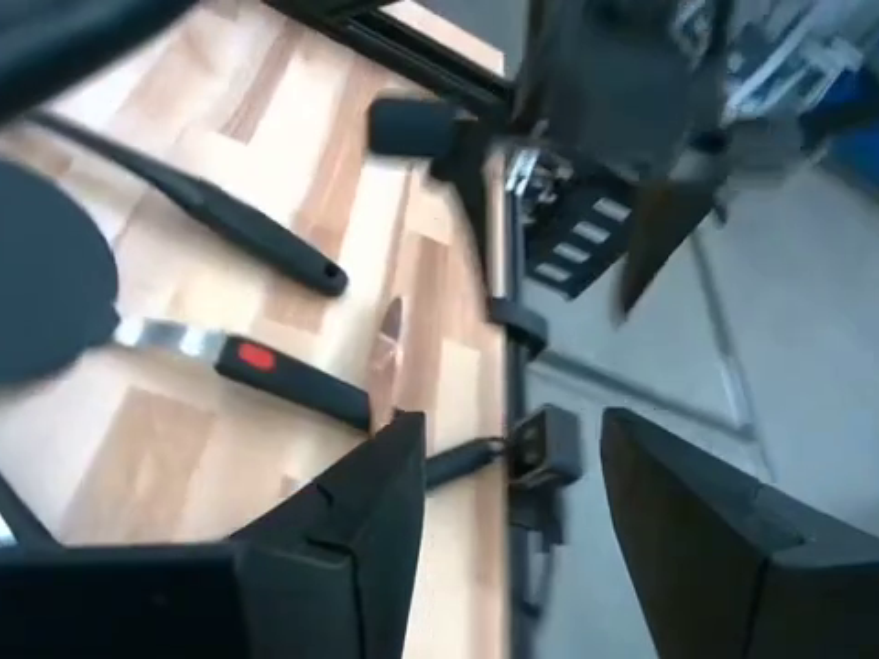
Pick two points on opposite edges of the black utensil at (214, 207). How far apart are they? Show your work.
Physical span ~ 19.8 cm
Edges: (67, 119), (344, 286)
Span in the image = sqrt((344 - 67)**2 + (286 - 119)**2) = 323 px
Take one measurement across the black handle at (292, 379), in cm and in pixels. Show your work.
Physical span ~ 8.9 cm
Edges: (222, 352), (368, 410)
Span in the image = sqrt((368 - 222)**2 + (410 - 352)**2) = 157 px
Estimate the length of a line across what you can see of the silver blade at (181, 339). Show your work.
Physical span ~ 6.0 cm
Edges: (117, 327), (221, 348)
Span in the image = sqrt((221 - 117)**2 + (348 - 327)**2) = 106 px
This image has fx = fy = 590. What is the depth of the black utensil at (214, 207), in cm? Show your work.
Distance from the camera = focal length * physical span / span in the image = 590 * 19.8 / 323 = 36.2 cm
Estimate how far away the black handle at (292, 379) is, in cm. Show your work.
Distance from the camera = focal length * physical span / span in the image = 590 * 8.9 / 157 = 33.4 cm
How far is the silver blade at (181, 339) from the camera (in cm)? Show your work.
Distance from the camera = focal length * physical span / span in the image = 590 * 6.0 / 106 = 33.4 cm
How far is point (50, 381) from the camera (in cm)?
29.4
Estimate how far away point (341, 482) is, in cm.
7.5
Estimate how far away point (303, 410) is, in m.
0.36
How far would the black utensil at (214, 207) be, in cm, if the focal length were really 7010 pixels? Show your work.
Distance from the camera = focal length * physical span / span in the image = 7010 * 19.8 / 323 = 429.7 cm
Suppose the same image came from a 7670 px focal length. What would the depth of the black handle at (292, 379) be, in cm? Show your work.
Distance from the camera = focal length * physical span / span in the image = 7670 * 8.9 / 157 = 434.8 cm
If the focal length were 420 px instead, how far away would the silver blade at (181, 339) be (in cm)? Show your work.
Distance from the camera = focal length * physical span / span in the image = 420 * 6.0 / 106 = 23.8 cm
